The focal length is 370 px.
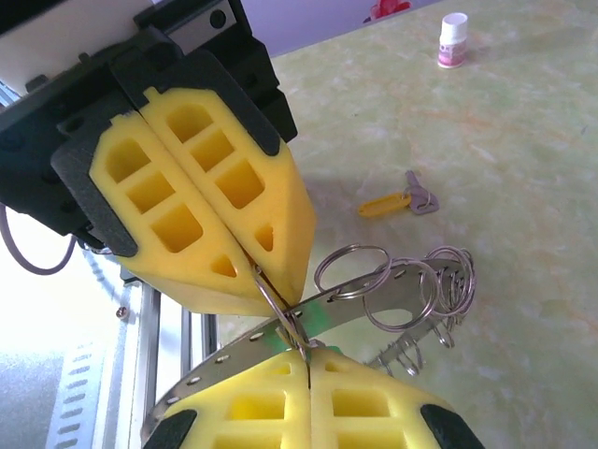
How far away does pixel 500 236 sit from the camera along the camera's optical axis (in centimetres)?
28.6

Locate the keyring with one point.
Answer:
(353,272)

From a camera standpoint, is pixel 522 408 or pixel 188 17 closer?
pixel 188 17

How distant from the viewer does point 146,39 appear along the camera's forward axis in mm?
107

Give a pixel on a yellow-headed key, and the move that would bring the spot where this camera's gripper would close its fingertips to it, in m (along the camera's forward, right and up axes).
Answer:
[386, 203], offset (0.234, 0.074, 0.056)

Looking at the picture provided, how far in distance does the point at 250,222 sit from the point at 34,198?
0.260 ft

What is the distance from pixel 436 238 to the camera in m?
0.298

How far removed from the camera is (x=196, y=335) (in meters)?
0.299

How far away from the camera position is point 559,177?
305 mm

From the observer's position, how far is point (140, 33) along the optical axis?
11.0 centimetres

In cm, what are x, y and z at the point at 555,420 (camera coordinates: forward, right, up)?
(21.1, 14.9, -11.4)

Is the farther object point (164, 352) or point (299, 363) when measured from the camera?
point (164, 352)

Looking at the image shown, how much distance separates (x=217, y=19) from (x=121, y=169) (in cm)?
6.6

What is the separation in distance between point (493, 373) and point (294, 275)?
0.207 meters

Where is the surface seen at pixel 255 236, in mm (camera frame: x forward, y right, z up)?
(87, -11, -3)

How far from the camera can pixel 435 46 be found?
0.455 meters

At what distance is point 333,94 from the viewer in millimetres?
446

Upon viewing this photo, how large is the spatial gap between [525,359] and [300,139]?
294mm

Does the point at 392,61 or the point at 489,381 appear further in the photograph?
the point at 392,61
